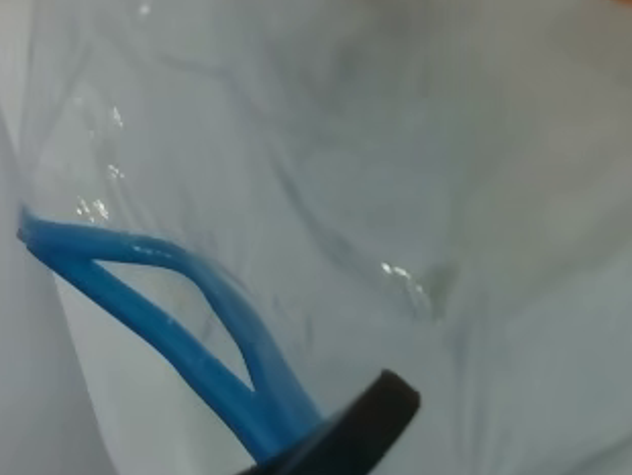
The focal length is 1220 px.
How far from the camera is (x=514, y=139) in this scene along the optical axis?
27.4cm

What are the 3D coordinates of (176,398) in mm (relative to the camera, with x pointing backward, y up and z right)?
(-607, -80, -69)

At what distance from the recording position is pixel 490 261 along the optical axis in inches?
11.59

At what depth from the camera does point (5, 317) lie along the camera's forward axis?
793 mm

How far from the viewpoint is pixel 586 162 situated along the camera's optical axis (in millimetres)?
252

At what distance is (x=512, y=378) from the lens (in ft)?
0.955

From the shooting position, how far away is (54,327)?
810 mm

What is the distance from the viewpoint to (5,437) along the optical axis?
834mm

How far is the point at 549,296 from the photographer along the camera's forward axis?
27.6cm

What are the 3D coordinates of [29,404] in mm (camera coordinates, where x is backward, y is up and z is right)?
(-830, -112, -192)

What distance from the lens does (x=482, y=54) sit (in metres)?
0.278
